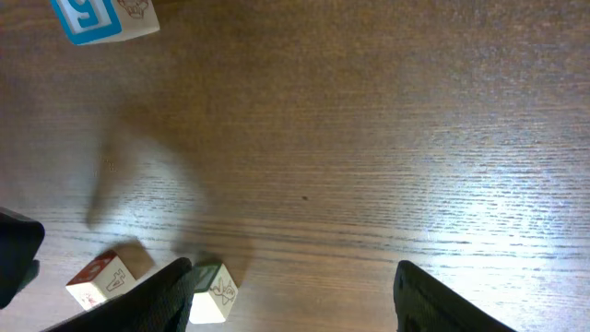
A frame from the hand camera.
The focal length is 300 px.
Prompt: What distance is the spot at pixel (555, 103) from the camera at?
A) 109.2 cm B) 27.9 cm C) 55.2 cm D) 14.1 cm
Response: D

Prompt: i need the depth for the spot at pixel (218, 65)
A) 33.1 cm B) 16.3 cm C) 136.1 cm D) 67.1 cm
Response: B

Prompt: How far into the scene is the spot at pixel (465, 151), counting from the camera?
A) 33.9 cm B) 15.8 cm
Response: B

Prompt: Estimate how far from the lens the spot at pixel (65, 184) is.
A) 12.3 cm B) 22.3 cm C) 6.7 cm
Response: B

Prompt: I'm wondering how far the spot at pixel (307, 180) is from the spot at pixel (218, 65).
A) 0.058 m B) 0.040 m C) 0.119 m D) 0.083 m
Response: D

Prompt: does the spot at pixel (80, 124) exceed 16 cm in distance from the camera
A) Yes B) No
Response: A

